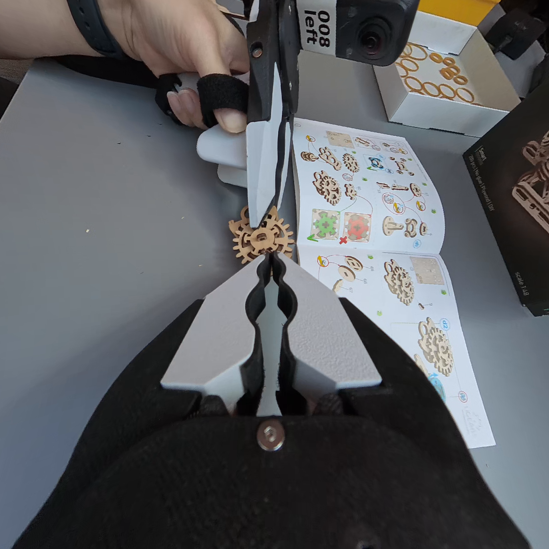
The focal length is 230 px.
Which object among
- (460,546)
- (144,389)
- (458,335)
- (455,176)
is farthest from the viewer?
(455,176)

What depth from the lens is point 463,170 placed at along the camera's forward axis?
0.902 feet

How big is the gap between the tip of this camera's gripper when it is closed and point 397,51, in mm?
174

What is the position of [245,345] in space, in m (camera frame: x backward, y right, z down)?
(-0.075, -0.009, 0.023)

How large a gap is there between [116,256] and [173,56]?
5.82 inches

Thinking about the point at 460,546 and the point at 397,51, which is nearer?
the point at 460,546

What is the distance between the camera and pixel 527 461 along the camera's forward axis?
169mm

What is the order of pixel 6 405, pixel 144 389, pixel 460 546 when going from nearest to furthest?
pixel 460 546, pixel 144 389, pixel 6 405

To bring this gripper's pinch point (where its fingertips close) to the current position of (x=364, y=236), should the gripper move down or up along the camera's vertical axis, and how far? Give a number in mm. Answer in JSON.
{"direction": "up", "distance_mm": 20}

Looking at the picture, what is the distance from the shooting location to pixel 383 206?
0.207 m

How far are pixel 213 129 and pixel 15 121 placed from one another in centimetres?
16.8

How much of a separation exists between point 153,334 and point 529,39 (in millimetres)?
715

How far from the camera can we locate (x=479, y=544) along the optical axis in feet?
0.121

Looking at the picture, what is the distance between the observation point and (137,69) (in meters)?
0.218

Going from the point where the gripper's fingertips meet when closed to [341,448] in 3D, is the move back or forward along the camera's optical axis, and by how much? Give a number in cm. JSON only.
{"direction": "back", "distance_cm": 10.5}

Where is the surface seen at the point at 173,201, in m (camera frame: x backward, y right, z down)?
(-0.189, -0.083, -0.060)

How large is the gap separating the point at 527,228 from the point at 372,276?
16.3 centimetres

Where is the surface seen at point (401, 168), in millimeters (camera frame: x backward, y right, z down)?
(-237, 131, -109)

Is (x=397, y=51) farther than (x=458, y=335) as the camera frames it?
No

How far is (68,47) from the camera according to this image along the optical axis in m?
0.193

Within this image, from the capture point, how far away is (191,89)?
0.600ft

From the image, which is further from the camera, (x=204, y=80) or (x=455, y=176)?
(x=455, y=176)

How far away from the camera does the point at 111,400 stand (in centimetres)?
6.1

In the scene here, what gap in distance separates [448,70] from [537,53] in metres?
0.273

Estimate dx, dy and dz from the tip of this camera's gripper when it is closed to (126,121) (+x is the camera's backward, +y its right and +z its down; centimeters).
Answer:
(-5.4, -13.1, -12.4)

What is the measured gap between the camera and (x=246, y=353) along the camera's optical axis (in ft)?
0.239

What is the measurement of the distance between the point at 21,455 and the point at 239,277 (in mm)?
150
